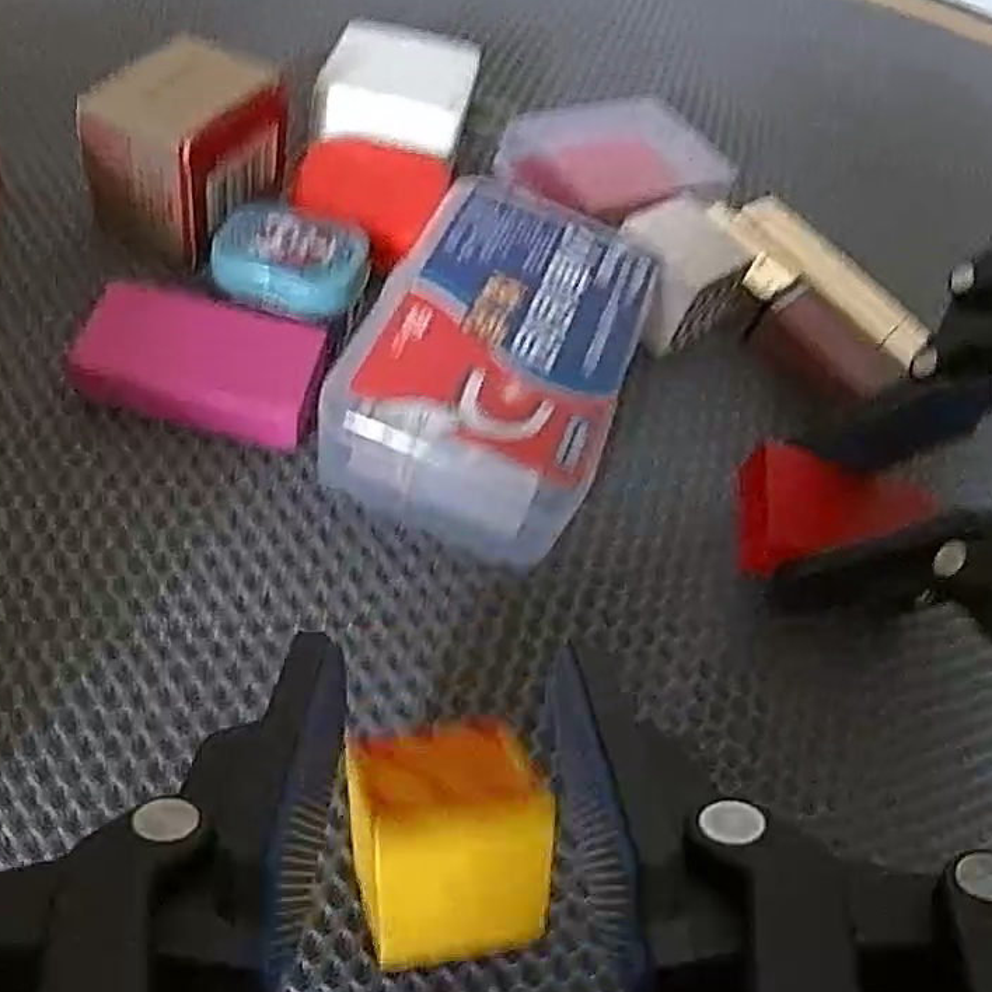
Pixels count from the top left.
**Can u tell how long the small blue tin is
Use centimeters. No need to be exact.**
4 cm.

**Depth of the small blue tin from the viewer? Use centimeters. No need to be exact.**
22 cm.

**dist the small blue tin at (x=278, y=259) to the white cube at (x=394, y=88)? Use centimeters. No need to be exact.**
8 cm.

